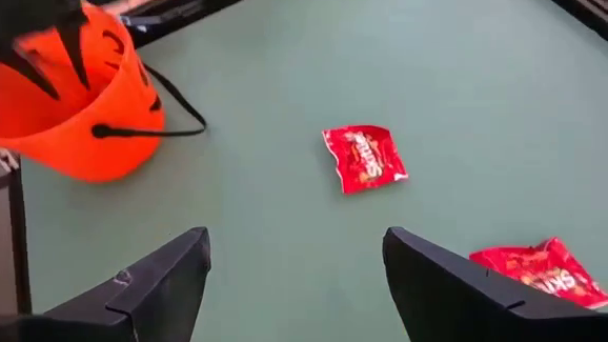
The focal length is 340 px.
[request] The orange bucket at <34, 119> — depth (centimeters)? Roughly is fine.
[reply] 40cm.
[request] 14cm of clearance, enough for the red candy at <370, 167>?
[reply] Yes.
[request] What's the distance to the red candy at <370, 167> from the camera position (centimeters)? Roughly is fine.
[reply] 37cm.
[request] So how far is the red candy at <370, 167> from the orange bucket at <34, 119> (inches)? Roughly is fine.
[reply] 16in.
